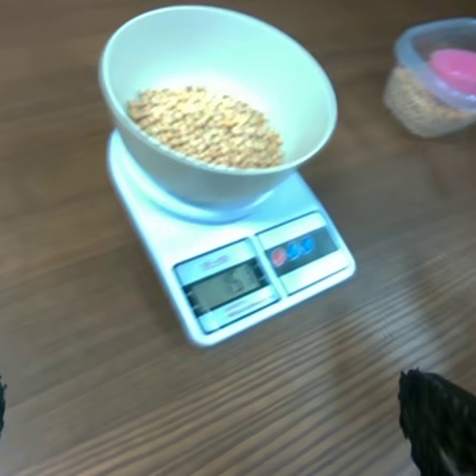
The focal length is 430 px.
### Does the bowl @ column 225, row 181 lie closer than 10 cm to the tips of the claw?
no

